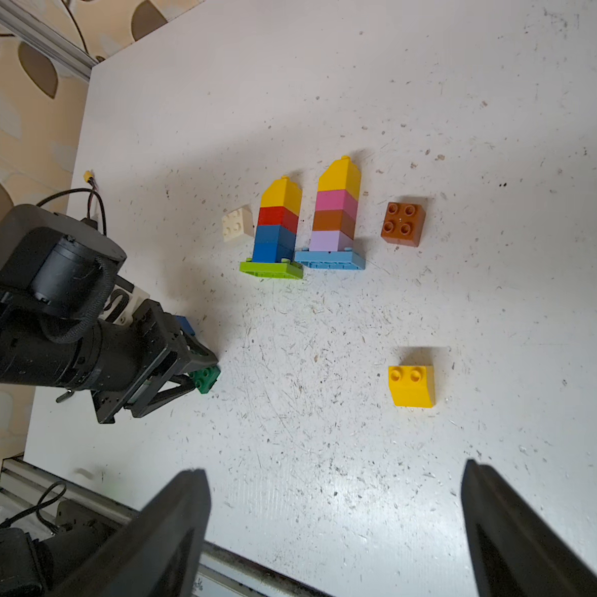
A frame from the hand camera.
Question for the scene: gripper goes 30 inches ahead in its facing direction — is the white brick located at (237, 225) still beyond it?
Answer: No.
Is the tool tip left of the white brick located at (237, 225)?
Answer: No.
